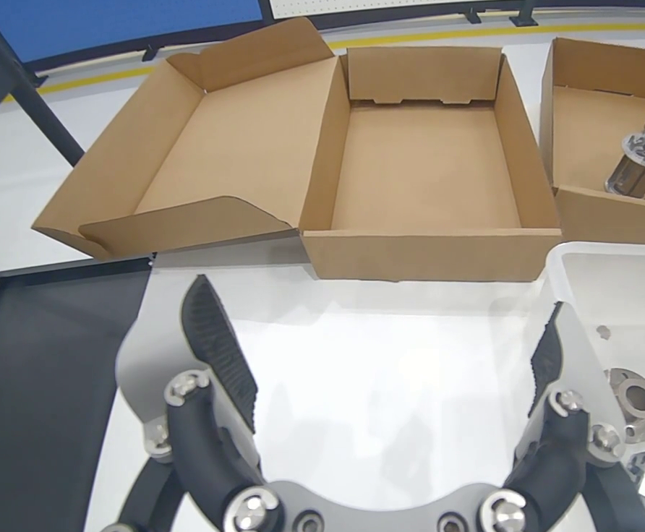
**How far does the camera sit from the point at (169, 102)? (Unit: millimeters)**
461 mm

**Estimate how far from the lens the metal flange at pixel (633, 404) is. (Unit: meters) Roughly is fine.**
0.22 m

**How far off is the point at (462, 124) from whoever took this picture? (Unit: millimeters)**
442 mm

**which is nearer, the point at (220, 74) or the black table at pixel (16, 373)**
The black table at pixel (16, 373)

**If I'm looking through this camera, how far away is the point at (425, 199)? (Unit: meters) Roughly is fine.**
0.37 m

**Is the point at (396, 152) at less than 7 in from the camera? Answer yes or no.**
No

